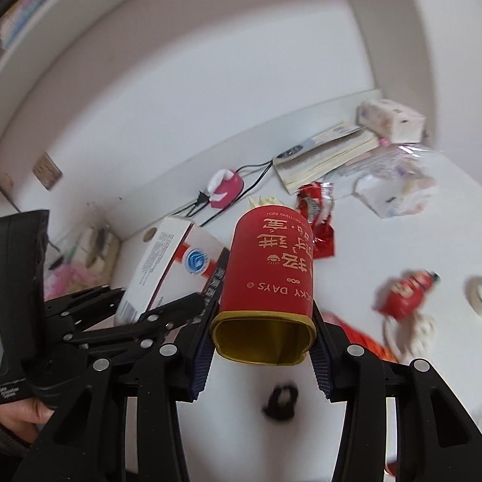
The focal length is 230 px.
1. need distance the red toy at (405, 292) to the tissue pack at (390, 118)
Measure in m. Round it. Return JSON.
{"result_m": 0.32}
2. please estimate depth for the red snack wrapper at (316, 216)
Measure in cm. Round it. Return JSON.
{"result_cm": 30}
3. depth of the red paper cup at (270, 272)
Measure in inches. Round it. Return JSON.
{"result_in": 4}
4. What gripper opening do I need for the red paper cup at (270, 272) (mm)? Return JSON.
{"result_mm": 41}
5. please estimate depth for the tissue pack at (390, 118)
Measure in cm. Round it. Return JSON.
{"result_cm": 33}
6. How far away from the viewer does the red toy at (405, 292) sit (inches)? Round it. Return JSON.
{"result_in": 8}
